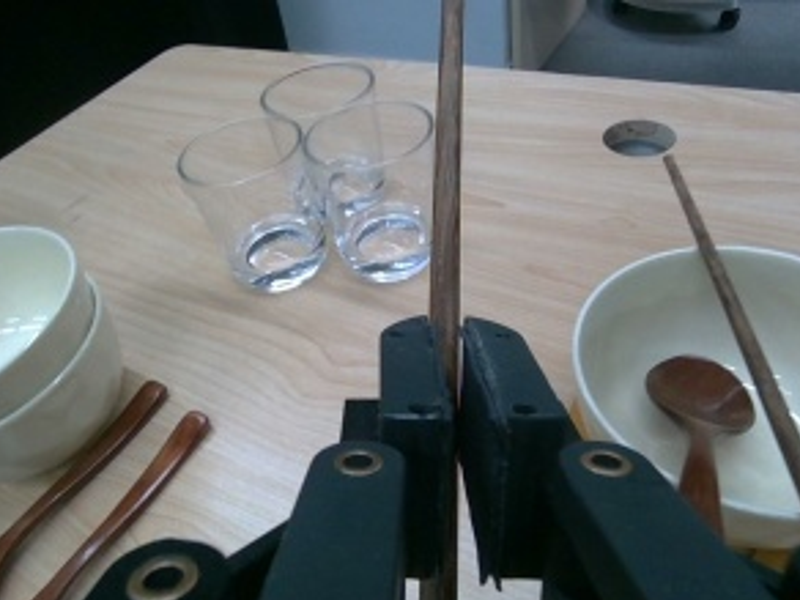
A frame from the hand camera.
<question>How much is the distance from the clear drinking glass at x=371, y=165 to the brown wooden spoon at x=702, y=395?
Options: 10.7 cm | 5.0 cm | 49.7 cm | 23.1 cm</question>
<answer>23.1 cm</answer>
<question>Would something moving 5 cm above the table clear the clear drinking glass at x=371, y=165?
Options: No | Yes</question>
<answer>No</answer>
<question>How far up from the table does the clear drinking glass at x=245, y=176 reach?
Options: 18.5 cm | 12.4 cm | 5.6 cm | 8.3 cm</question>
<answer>8.3 cm</answer>
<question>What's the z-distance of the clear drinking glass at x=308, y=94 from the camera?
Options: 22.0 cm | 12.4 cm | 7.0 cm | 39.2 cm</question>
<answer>39.2 cm</answer>
